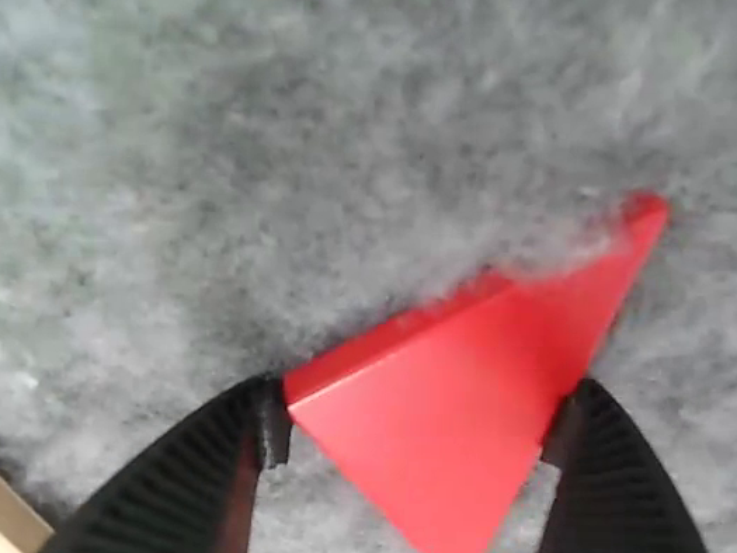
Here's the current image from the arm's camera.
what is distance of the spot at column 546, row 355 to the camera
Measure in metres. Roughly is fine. About 0.10 m.
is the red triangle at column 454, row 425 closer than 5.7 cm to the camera No.
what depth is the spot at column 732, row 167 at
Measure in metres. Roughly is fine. Maybe 0.09 m.
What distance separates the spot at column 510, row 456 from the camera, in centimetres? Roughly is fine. Around 11 cm.
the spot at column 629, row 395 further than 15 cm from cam No.
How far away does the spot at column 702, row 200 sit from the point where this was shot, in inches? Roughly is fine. About 4 in from the camera.
